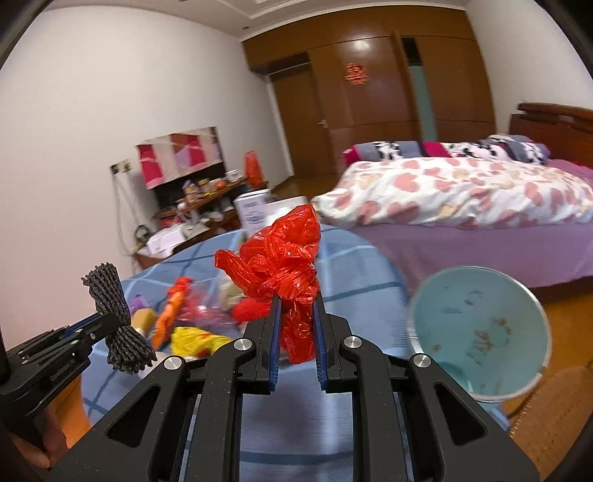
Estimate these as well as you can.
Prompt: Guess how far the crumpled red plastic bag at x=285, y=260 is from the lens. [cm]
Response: approx. 12.6 centimetres

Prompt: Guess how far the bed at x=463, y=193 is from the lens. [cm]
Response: approx. 62.5 centimetres

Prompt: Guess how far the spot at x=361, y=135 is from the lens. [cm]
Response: approx. 293.0 centimetres

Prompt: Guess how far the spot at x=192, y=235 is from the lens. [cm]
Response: approx. 133.0 centimetres

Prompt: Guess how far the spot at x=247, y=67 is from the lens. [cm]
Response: approx. 280.2 centimetres

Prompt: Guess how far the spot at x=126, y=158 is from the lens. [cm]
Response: approx. 130.0 centimetres

